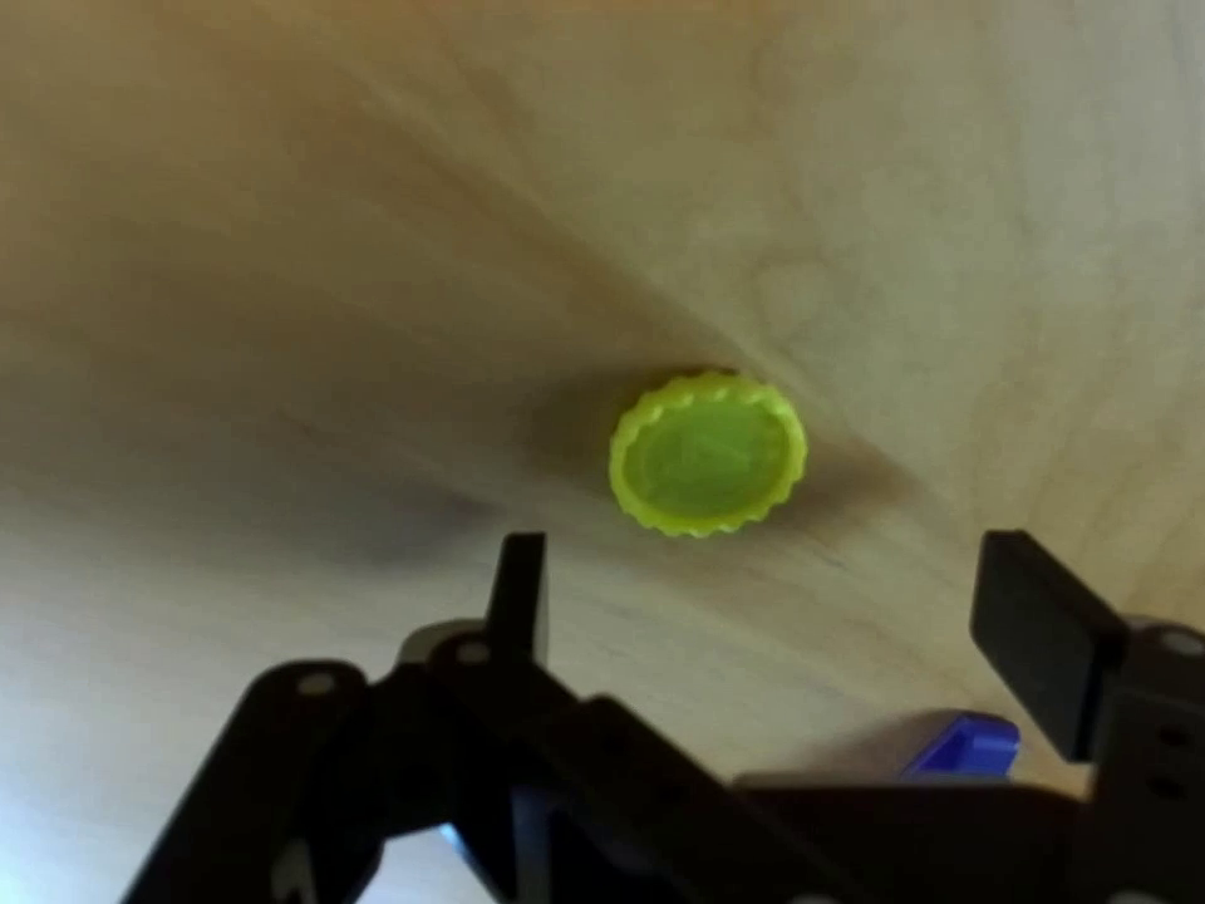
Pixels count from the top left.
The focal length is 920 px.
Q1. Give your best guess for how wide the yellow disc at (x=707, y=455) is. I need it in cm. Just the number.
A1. 3.3

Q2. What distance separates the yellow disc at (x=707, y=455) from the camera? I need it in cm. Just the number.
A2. 15.0

